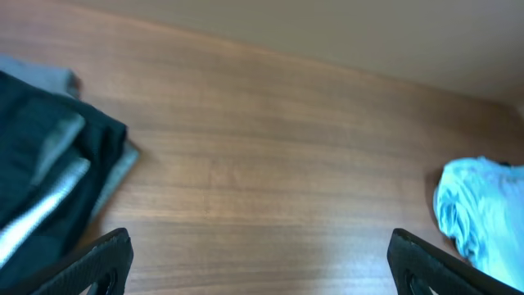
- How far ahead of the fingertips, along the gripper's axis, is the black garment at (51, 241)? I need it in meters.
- 0.121 m
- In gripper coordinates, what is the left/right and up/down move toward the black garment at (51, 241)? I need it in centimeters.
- Left: 20.7 cm; down: 12.4 cm
